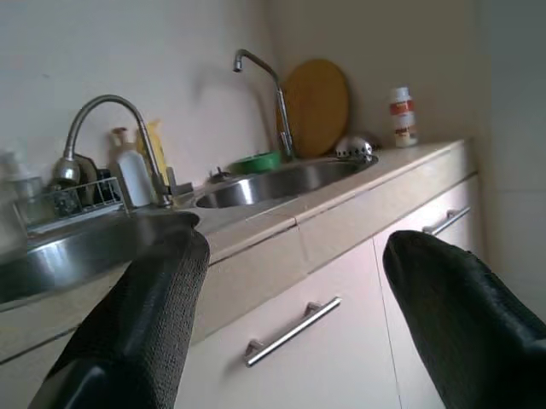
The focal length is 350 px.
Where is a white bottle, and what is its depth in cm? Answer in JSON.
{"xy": [131, 165], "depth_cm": 79.5}
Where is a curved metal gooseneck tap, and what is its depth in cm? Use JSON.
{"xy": [66, 170], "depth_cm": 55.6}
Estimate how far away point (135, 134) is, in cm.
85.6
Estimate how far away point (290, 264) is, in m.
0.428
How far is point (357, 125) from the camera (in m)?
0.957
